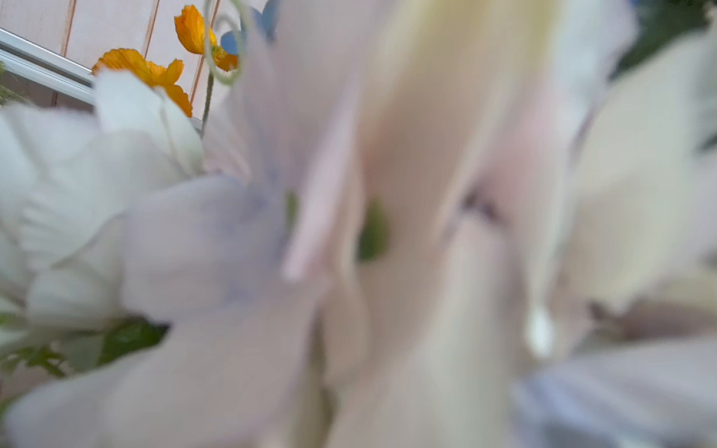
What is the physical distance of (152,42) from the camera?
0.45m

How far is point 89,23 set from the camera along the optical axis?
0.40 m

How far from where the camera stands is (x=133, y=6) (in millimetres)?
431

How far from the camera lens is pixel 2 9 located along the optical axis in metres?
0.35
